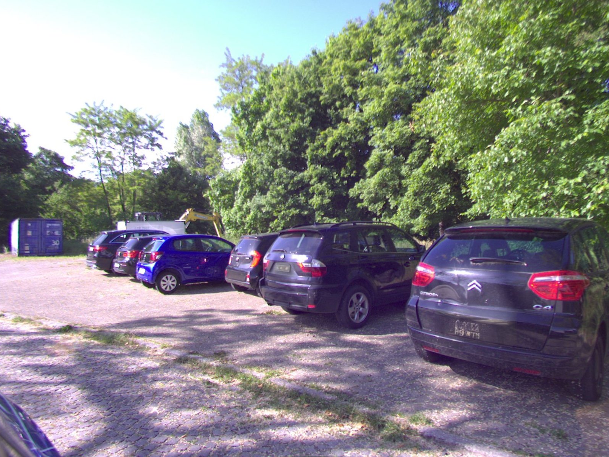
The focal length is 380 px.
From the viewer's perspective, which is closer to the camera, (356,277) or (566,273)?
(566,273)

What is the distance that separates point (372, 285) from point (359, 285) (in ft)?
0.73

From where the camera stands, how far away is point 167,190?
43.5 meters

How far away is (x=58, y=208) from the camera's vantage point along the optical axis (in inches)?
1995

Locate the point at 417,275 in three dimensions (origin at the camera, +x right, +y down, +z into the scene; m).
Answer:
(1.25, 0.50, 4.17)

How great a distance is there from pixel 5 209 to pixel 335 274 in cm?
4489

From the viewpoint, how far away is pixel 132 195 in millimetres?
42490

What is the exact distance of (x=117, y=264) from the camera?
11627 millimetres

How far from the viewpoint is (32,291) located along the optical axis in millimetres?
10933

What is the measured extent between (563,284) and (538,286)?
0.18m

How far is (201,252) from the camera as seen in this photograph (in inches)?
401

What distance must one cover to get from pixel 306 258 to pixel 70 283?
10.2 metres

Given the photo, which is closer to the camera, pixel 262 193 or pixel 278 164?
pixel 278 164

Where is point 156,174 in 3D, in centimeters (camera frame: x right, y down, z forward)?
(-1744, -624, 4555)

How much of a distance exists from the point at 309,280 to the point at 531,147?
8201mm

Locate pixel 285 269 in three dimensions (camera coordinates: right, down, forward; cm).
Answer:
(-30, 65, 620)

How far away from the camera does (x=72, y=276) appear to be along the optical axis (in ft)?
49.3

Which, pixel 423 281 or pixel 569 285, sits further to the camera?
pixel 423 281

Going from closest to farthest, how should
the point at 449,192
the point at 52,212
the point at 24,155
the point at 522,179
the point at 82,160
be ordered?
1. the point at 522,179
2. the point at 449,192
3. the point at 24,155
4. the point at 82,160
5. the point at 52,212

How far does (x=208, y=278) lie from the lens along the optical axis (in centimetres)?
1017

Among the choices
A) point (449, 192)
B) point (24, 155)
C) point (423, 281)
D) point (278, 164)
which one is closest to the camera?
point (423, 281)

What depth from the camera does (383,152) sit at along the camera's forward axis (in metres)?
23.2

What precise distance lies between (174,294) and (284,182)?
16285 millimetres
